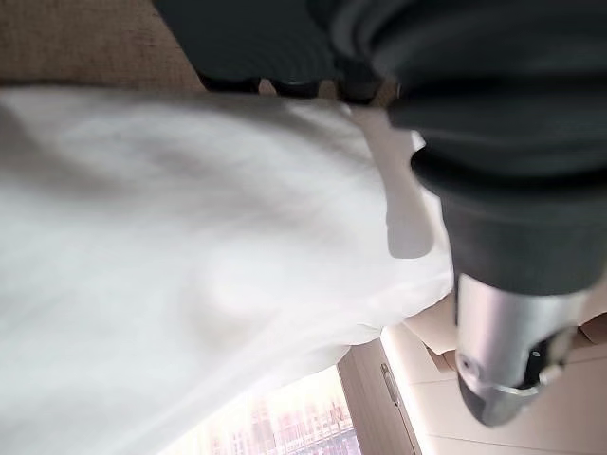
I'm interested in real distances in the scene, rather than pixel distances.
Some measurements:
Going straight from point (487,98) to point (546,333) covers 4.2 inches.
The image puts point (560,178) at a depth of 3.1 inches.
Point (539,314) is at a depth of 4.7 inches.
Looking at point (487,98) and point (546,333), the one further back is point (546,333).
